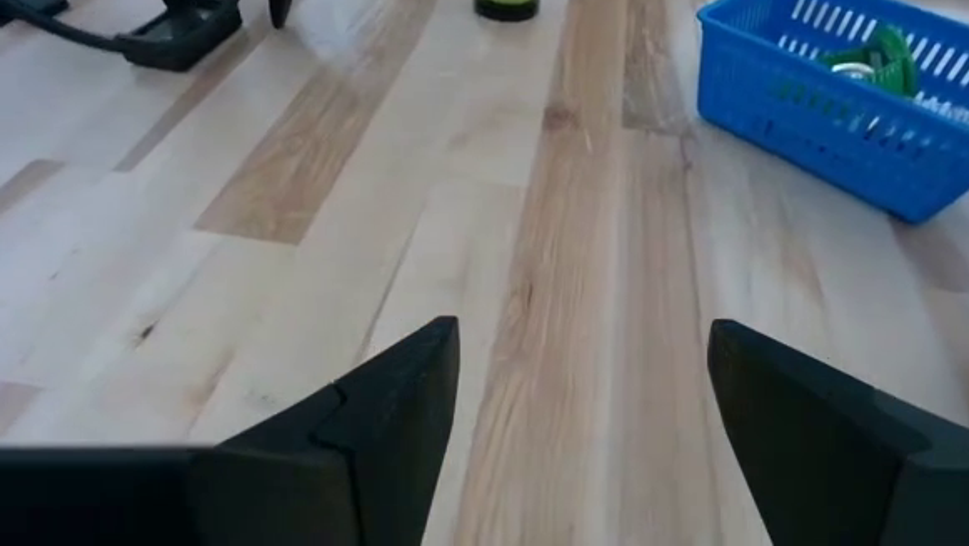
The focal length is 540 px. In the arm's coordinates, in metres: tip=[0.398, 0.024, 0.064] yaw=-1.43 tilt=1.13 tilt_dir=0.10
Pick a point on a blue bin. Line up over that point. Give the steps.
Blue bin: pixel (906, 154)
Going straight down, the gripper lands at: (548, 488)
Error right in the picture: about 0.156 m
Error up in the picture: about 0.134 m
Picture right, in the arm's axes = (cos(yaw), sin(yaw)) = (cos(-1.43), sin(-1.43)) = (0.140, -0.990)
Picture up, in the arm's axes = (-sin(yaw), cos(yaw)) = (0.990, 0.140)
Move = error right * picture right + error up * picture up = 0.156 * (0.140, -0.990) + 0.134 * (0.990, 0.140) = (0.154, -0.136) m
Target = tip + move = (0.398, 0.024) + (0.154, -0.136) = (0.552, -0.112) m
Distance to move = sqrt(0.154^2 + (-0.136)^2) = 0.205 m
Lined up before moving (within 0.02 m)? 0.205 >= 0.02, so no
